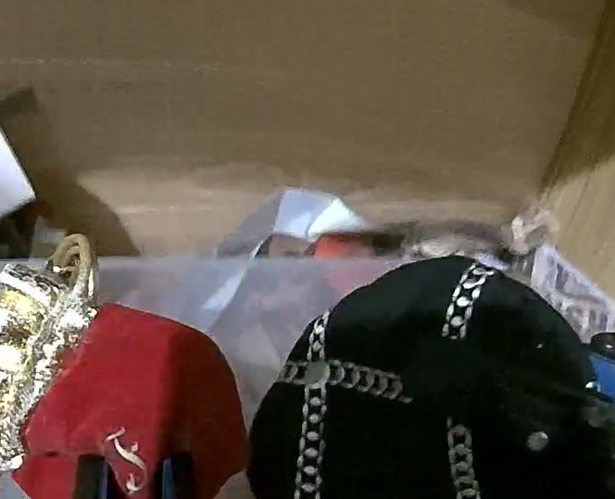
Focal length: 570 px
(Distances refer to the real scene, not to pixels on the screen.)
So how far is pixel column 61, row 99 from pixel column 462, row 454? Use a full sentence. Pixel column 61, row 99 and pixel column 462, row 454 are 23.9 cm apart.
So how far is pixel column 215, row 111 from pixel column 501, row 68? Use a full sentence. Pixel column 215, row 111 and pixel column 501, row 68 are 22.3 cm apart.
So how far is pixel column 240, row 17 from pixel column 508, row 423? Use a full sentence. Pixel column 240, row 17 and pixel column 508, row 423 are 24.1 cm apart.
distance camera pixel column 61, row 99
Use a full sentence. The photo places pixel column 61, row 99 at a depth of 25.9 cm.
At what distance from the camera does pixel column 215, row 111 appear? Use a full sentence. Pixel column 215, row 111 sits 30.8 cm from the camera.
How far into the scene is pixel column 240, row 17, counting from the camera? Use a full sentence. By my estimate, pixel column 240, row 17 is 28.3 cm from the camera.
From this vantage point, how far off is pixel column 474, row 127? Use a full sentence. The distance from the camera to pixel column 474, row 127 is 41.5 cm.
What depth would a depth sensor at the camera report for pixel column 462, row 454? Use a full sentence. The estimated depth of pixel column 462, row 454 from the camera is 13.3 cm.
